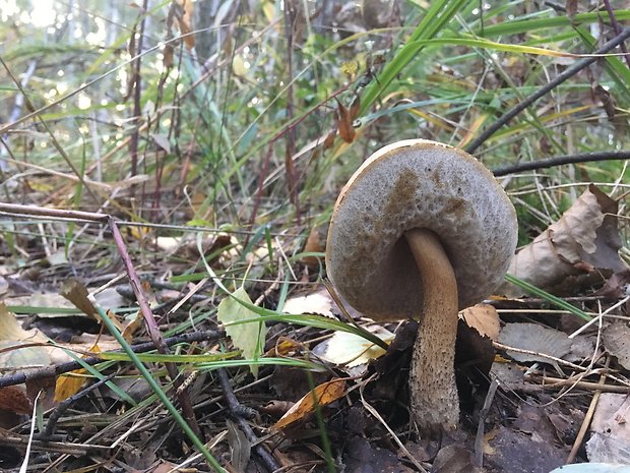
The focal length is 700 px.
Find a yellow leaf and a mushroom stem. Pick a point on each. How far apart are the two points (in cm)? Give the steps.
Yellow leaf: at (310, 401), depth ~ 27.5 cm
Mushroom stem: at (435, 336), depth ~ 28.8 cm
Offset in the image plane ~ 5.6 cm
Depth offset = 28.8 - 27.5 = 1.3 cm
Distance = sqrt(offset in the image plane**2 + depth offset**2) = sqrt(5.6**2 + 1.3**2) = 5.7 cm
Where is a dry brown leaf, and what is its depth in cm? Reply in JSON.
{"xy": [571, 245], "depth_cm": 37.2}
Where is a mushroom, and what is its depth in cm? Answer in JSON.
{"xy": [422, 253], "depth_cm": 28.9}
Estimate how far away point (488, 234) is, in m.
0.282
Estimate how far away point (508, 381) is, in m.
0.304
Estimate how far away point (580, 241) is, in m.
0.370
